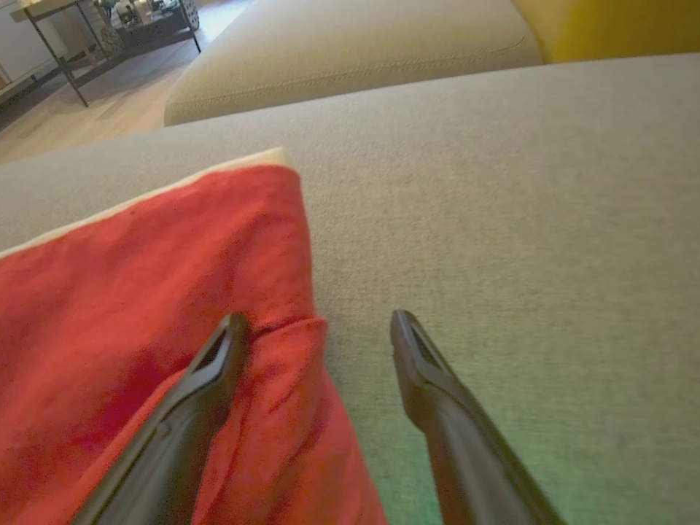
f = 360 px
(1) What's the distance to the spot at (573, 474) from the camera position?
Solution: I'd estimate 10.6 cm.
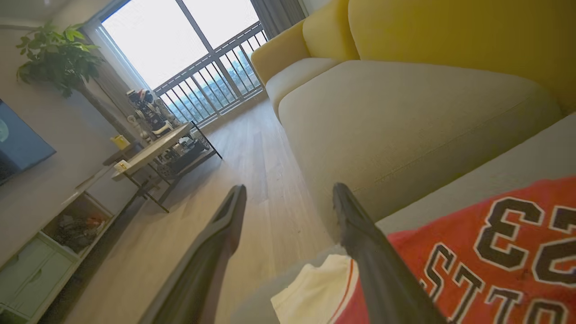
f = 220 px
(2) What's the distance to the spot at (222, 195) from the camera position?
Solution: I'd estimate 143.3 cm.
